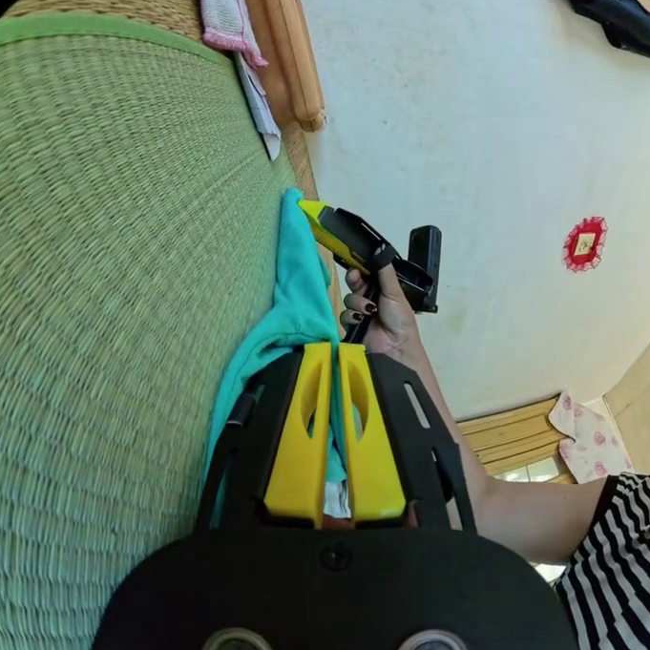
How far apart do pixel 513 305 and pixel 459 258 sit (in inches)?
23.40

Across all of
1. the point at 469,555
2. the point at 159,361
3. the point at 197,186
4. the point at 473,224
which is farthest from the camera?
the point at 473,224

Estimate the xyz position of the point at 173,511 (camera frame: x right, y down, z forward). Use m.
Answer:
(-0.080, 0.092, 0.103)

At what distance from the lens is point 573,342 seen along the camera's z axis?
1.725 meters

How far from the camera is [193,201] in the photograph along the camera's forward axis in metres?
0.186

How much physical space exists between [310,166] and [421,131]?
457 mm

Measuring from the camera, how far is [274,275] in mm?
373

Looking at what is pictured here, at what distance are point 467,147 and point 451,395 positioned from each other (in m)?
2.008

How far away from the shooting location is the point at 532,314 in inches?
59.72

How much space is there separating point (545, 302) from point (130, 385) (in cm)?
206.2

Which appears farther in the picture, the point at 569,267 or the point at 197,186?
the point at 569,267

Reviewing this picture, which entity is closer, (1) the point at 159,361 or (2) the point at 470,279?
(1) the point at 159,361

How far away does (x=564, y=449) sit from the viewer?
6.452ft

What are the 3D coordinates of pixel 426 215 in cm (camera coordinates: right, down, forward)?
(45.0, -50.6, 111.9)

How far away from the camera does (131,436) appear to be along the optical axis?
0.316 ft

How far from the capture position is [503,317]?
1543 mm

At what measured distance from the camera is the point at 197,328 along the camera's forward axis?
0.568ft

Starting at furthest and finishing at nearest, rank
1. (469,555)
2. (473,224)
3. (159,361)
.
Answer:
(473,224) > (159,361) > (469,555)

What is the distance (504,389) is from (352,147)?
2486 mm

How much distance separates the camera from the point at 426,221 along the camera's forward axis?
1.132 metres

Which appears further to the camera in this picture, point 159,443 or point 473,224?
point 473,224

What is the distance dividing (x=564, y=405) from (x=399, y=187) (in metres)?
3.166

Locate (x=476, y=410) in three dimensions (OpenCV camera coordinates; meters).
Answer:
(1.645, 0.895, 2.511)
